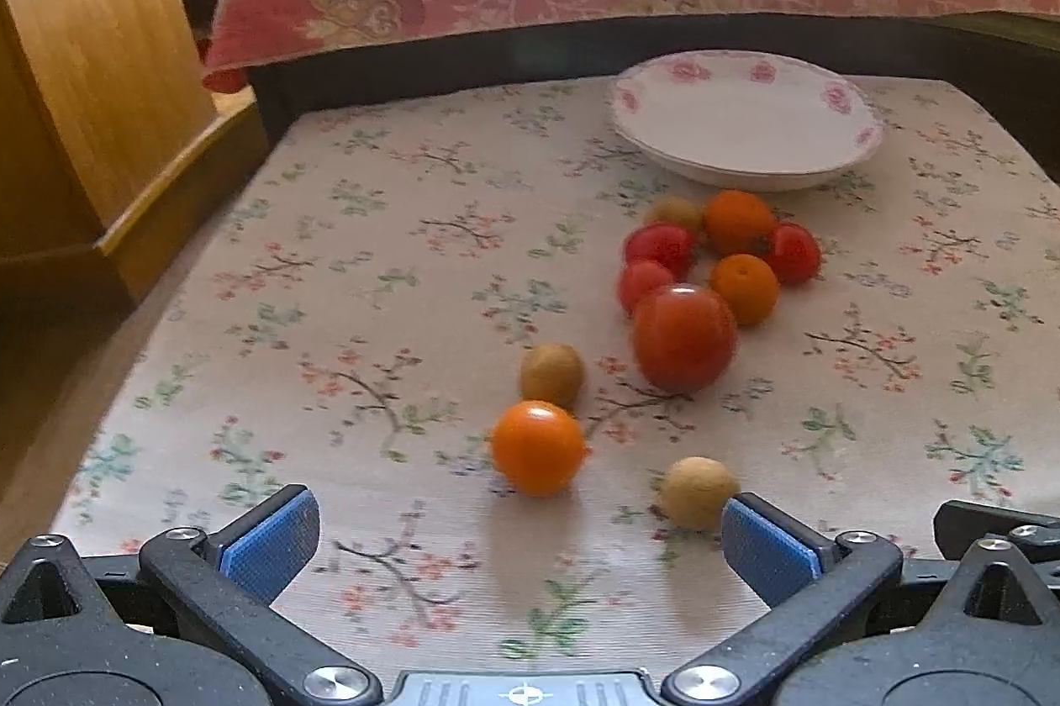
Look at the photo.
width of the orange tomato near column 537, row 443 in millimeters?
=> 32 mm
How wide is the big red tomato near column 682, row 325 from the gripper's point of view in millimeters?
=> 41 mm
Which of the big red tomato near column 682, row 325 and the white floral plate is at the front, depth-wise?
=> The big red tomato
